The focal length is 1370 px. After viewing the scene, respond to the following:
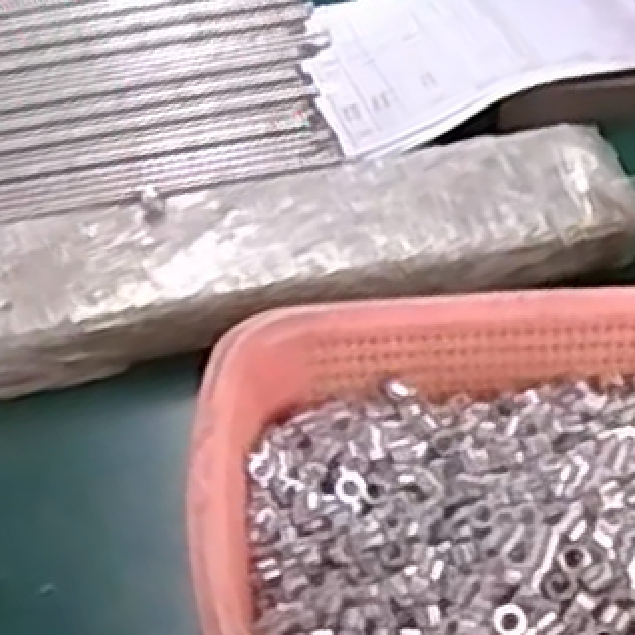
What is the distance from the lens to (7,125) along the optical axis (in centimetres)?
79.6

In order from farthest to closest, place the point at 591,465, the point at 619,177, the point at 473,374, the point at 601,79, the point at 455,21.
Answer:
the point at 455,21
the point at 601,79
the point at 619,177
the point at 473,374
the point at 591,465

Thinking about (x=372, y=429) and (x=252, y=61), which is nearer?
(x=372, y=429)

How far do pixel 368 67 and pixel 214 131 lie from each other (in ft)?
0.549

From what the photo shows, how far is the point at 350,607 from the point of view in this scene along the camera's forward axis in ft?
1.817

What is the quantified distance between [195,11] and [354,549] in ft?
1.381

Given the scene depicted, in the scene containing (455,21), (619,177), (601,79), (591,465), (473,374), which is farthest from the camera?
(455,21)

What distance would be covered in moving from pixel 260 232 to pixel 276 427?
0.502 ft

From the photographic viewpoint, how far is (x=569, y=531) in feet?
1.795

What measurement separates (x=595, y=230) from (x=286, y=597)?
288mm

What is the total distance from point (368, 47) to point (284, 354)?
0.392m

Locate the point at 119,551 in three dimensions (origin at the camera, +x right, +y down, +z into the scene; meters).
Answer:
(-0.090, 0.107, 0.615)

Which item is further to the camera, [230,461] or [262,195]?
[262,195]

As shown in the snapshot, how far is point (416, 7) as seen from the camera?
0.996 metres

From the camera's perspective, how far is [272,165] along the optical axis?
791mm

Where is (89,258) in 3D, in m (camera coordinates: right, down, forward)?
(-0.122, -0.032, 0.723)

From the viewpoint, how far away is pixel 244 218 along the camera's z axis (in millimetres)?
753

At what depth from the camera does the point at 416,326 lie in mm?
634

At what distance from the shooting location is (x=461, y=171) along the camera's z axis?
2.560 feet

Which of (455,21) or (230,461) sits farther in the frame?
(455,21)

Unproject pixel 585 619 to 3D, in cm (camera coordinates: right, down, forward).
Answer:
(10.4, 11.8, 53.6)

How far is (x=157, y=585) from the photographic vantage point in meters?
0.598

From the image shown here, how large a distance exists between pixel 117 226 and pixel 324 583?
0.268 metres
